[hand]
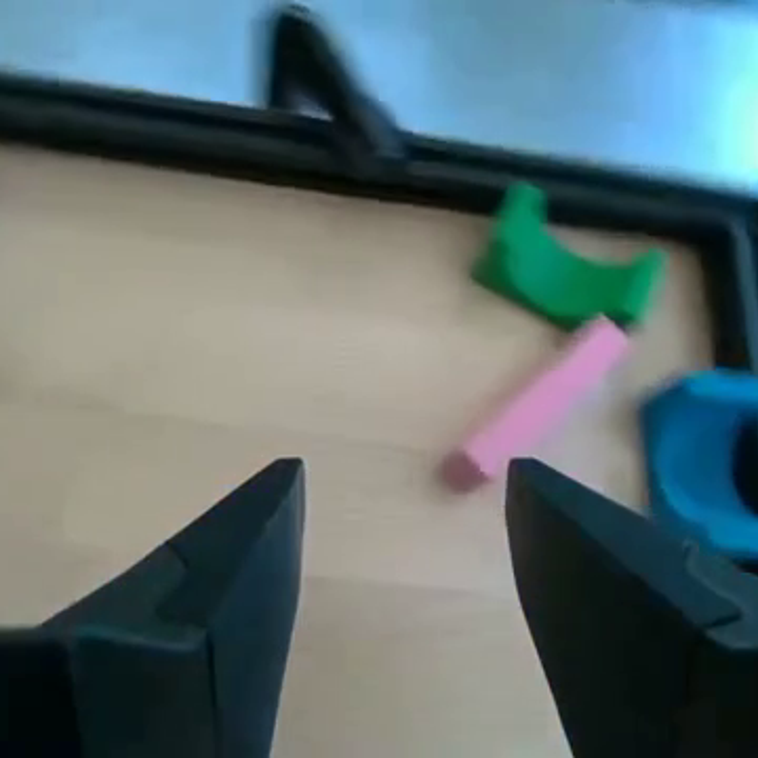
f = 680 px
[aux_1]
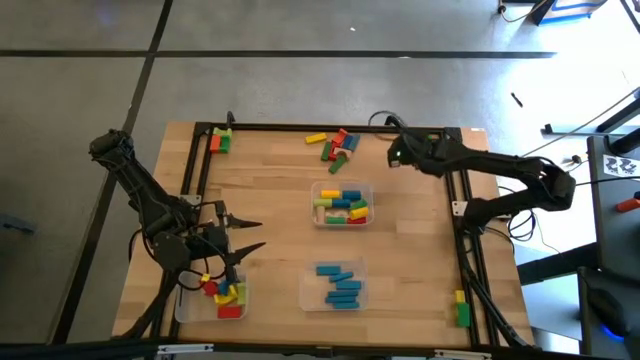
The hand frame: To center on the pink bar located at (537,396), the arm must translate right.
